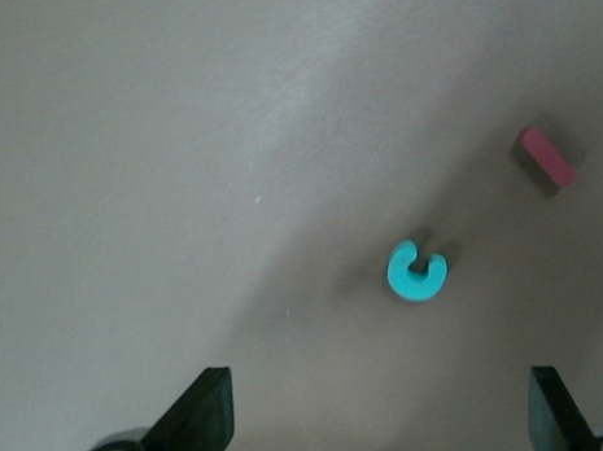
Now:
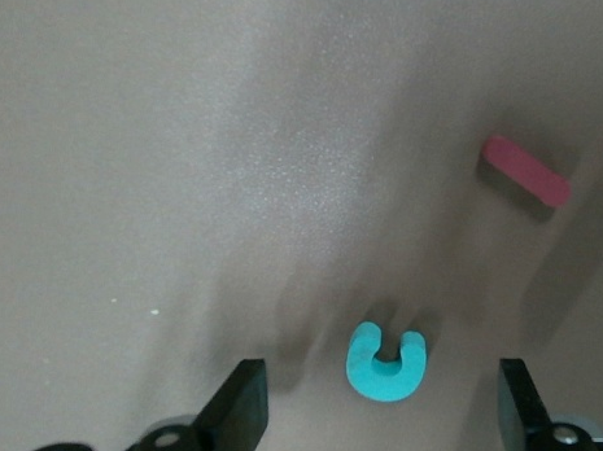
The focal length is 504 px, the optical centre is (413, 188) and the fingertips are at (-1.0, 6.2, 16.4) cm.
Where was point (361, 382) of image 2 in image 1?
[396, 282]
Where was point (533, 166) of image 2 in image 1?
[553, 154]
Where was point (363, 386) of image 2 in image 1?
[398, 285]
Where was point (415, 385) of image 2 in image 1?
[435, 292]
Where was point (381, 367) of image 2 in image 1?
[412, 274]
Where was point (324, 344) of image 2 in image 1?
[375, 248]
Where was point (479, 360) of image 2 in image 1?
[483, 285]
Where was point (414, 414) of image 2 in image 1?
[431, 312]
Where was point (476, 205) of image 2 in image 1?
[505, 174]
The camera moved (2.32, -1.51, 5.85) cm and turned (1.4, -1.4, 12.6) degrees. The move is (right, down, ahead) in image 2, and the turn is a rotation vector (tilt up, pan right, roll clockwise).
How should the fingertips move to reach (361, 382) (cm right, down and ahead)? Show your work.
Match in image 1: (396, 282)
Lens distortion: small
With the camera's turn undone = (396, 282) rotated by (-1.4, 1.4, -12.6) degrees = (431, 295)
Parallax in y = 295 - 382 = -87 px
Pixels from centre = 295 - 188 = 107 px
Depth = (focal length * move down - pixels from centre * move ahead) / parallax = (504 * (-1.51) - 107 * 5.85) / (-87) = (-761.04 - 625.95) / (-87) = -1386.99 / (-87) = 15.9 cm
Right of the camera = (x - centre x) * depth / focal length = (361 - 413) * 15.9 / 504 = -1.6 cm
Down from the camera = (y - centre y) * depth / focal length = (382 - 188) * 15.9 / 504 = 6.1 cm
From the fingertips = (right, down, depth) - fingertips = (-1.6, 6.1, 15.9) - (-1.0, 6.2, 16.4) = (-0.6, -0.1, -0.5) cm
Between the fingers? yes
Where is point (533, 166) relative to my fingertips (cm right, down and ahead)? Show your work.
Match in image 1: (553, 154)
Lens distortion: small
With the camera's turn undone = (553, 154) rotated by (-1.4, 1.4, -12.6) degrees = (556, 135)
Parallax in y = 135 - 166 = -31 px
Pixels from centre = 135 - 188 = -53 px
Depth = (focal length * move down - pixels from centre * move ahead) / parallax = (504 * (-1.51) - (-53) * 5.85) / (-31) = (-761.04 - (-310.05)) / (-31) = -450.99 / (-31) = 14.5 cm
Right of the camera = (x - centre x) * depth / focal length = (533 - 413) * 14.5 / 504 = 3.5 cm
Down from the camera = (y - centre y) * depth / focal length = (166 - 188) * 14.5 / 504 = -0.6 cm
From the fingertips = (right, down, depth) - fingertips = (3.5, -0.6, 14.5) - (-1.0, 6.2, 16.4) = (4.5, -6.8, -1.9) cm
Between the fingers? no
